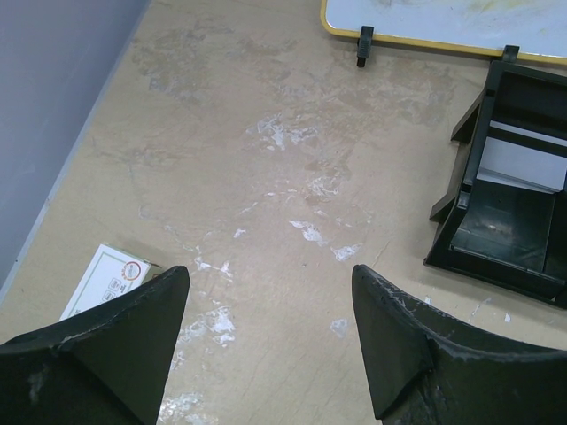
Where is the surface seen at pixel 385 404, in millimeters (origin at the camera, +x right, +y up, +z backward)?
(29, -55, -100)

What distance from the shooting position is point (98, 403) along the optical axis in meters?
0.08

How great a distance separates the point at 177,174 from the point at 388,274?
24.4 cm

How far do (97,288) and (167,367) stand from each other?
230 millimetres

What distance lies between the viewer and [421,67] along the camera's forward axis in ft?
1.26

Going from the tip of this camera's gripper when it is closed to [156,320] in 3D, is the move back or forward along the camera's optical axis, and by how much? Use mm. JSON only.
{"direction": "back", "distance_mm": 38}

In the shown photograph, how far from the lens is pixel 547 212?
328mm

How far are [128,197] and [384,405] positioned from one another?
1.141ft

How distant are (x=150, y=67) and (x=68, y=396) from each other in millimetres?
434

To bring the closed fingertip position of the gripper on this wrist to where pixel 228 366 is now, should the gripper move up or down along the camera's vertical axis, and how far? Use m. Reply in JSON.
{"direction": "down", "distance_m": 0.115}

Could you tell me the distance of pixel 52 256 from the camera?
14.30 inches

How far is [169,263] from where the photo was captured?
1.144ft

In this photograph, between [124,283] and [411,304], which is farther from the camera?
[124,283]

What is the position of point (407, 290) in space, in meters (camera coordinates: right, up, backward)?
(0.112, -0.071, -0.322)

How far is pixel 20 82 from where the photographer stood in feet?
1.15

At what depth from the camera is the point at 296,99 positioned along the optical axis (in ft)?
1.27

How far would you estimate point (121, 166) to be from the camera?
38.5 cm

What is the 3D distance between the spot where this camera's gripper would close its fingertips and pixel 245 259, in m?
0.20

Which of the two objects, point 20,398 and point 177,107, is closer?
point 20,398

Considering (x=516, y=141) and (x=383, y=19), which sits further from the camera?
(x=383, y=19)

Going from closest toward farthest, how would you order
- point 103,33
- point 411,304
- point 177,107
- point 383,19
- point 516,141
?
point 411,304 → point 516,141 → point 383,19 → point 177,107 → point 103,33

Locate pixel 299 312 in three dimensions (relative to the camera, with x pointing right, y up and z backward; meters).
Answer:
(0.010, -0.092, -0.325)

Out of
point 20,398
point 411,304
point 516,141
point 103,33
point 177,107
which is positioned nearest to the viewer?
point 20,398

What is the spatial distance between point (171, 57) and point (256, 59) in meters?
0.11

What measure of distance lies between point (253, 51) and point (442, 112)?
0.751 ft

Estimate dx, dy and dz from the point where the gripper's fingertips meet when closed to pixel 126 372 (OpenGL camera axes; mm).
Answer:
(-34, -16, 59)

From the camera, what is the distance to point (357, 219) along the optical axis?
1.133 feet
